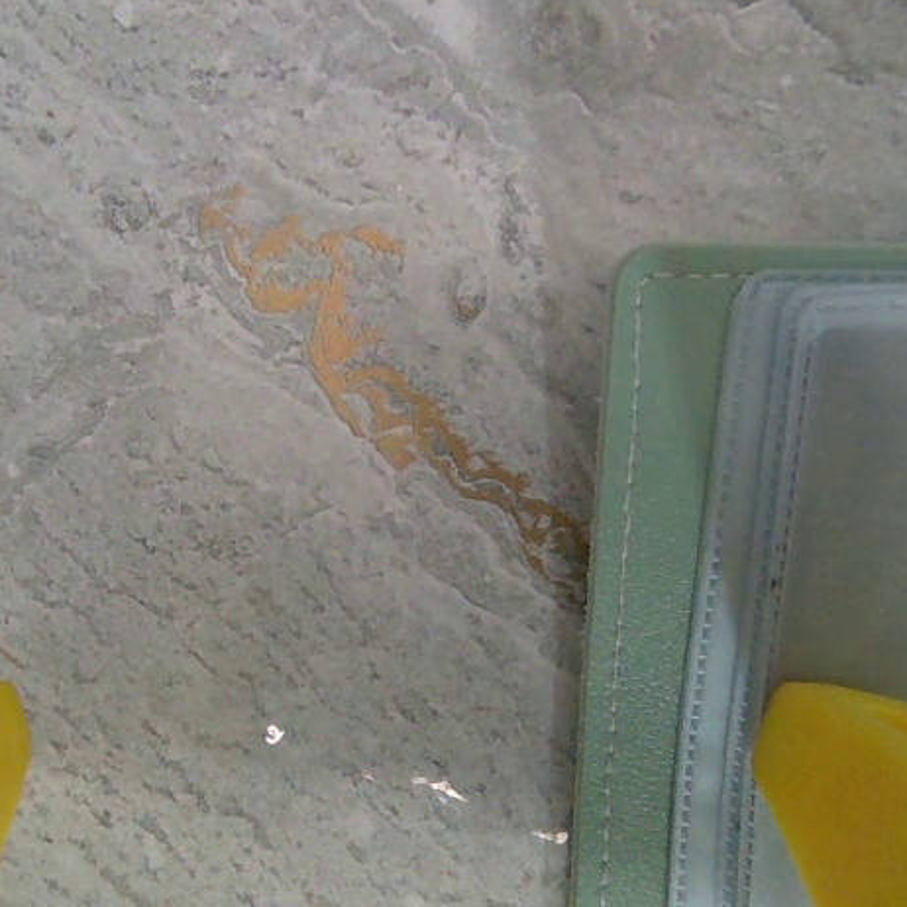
whats the distance gripper tips -> the holder at [642, 593]
About 3.4 cm.
